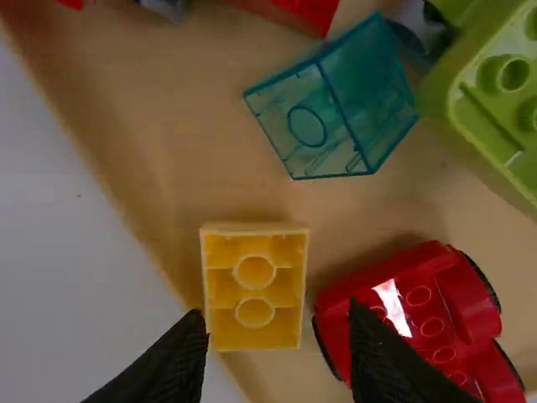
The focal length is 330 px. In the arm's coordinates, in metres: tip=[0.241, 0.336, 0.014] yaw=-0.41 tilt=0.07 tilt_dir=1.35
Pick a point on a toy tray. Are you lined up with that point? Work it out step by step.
Toy tray: at (143, 90)
Going straight down, the gripper lands at: (277, 290)
Error right in the image ≈ -0.043 m
Error up in the image ≈ 0.063 m
Image right, in the arm's axes = (cos(yaw), sin(yaw)) = (cos(-0.41), sin(-0.41)) = (0.917, -0.399)
Image up, in the arm's axes = (-sin(yaw), cos(yaw)) = (0.399, 0.917)
Move = error right × image right + error up × image up = -0.043 × (0.917, -0.399) + 0.063 × (0.399, 0.917) = (-0.014, 0.075) m
Target = tip + move = (0.241, 0.336) + (-0.014, 0.075) = (0.227, 0.411) m
Distance to move = √((-0.014)² + 0.075²) = 0.076 m
Lined up (within 0.02 m)? 0.076 ≥ 0.02, so no
